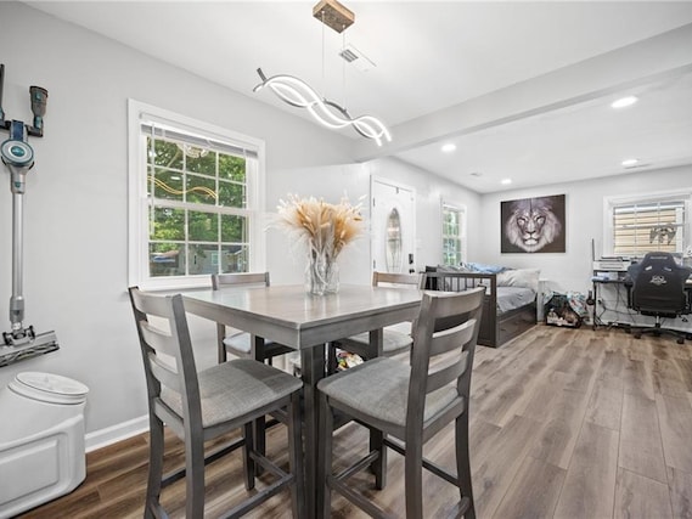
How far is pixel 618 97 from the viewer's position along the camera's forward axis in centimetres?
278

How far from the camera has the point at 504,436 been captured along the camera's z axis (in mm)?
2023

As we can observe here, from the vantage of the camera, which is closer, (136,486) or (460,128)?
(136,486)

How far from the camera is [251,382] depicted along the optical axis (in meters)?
1.22

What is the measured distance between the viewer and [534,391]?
2691mm

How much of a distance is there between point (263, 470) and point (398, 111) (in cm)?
301

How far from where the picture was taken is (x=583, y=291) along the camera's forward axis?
18.5ft

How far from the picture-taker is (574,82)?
7.54ft

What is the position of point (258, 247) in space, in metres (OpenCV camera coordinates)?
(-0.78, -0.11, 2.74)

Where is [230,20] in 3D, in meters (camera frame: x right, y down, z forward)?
(-0.68, -1.40, 1.81)

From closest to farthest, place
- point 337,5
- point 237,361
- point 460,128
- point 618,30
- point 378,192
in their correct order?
point 237,361
point 337,5
point 618,30
point 460,128
point 378,192

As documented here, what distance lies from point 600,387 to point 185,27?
4132 mm

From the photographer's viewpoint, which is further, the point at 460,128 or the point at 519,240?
the point at 519,240

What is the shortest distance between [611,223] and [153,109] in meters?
6.56

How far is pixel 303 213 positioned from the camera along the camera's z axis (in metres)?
1.56

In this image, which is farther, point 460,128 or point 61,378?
point 460,128

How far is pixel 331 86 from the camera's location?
8.36 ft

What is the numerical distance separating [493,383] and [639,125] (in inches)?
119

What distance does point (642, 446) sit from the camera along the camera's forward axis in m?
1.94

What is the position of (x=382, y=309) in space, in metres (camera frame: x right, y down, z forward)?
(0.13, 0.19, 1.20)

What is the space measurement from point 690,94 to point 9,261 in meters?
4.95

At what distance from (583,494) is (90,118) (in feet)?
10.8

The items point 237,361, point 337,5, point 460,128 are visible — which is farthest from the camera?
point 460,128
